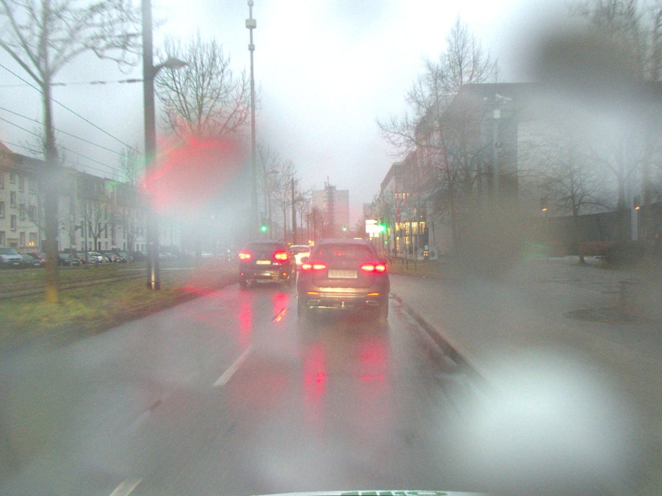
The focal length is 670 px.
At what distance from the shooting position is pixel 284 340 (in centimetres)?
1268

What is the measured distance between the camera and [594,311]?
13334 mm

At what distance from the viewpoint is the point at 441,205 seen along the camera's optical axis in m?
32.0

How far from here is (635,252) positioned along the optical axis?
1212 inches

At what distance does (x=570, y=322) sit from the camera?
39.6 ft

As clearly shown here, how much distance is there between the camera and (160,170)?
18981 mm

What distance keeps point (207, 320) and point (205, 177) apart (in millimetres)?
13693

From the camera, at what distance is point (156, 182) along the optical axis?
62.2ft

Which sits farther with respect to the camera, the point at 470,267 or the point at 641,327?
the point at 470,267

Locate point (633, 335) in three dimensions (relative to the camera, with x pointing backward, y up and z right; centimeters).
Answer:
(-997, -126, 460)

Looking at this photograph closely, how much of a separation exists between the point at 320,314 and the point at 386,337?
4.32 ft

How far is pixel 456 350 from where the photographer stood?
31.1ft

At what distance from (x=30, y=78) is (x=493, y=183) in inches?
900

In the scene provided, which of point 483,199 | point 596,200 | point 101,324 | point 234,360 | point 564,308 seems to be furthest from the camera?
point 596,200

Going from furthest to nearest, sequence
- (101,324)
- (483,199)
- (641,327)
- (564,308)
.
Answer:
1. (483,199)
2. (564,308)
3. (101,324)
4. (641,327)

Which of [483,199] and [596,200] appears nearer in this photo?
[483,199]

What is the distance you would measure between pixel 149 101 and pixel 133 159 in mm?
35872

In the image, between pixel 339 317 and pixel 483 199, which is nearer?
pixel 339 317

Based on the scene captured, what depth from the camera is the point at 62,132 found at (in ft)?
43.7

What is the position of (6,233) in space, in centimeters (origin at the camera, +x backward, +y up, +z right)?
(-7596, 154, -3602)

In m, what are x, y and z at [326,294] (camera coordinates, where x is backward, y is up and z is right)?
(-12.67, -0.83, -0.08)

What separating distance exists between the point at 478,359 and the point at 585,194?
29.3 metres

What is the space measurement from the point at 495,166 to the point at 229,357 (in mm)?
21594
